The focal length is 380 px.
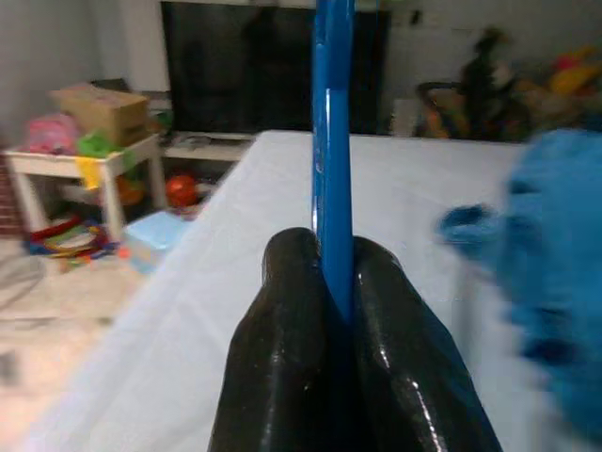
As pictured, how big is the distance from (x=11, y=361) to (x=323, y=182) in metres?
1.368

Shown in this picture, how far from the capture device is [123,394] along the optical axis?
211 mm

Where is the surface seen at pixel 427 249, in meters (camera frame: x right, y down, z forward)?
(0.119, 0.025, 0.381)

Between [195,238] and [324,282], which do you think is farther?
[195,238]

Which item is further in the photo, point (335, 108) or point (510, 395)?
point (510, 395)

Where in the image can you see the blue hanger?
[331,141]

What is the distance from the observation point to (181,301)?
286 mm

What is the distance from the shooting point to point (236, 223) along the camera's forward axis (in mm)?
412

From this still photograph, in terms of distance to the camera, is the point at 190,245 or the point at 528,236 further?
the point at 190,245

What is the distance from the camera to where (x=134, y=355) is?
236mm

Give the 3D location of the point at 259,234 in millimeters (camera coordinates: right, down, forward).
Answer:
(-49, 10, 393)

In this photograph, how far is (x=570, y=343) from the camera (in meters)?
0.195

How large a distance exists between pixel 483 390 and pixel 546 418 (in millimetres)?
33

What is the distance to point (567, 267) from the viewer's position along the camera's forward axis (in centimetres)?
20.3

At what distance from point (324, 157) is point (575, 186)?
18.5 centimetres

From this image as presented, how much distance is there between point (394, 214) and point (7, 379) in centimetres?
115.9

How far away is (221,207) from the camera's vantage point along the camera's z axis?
445mm

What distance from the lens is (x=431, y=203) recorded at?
1.627 feet
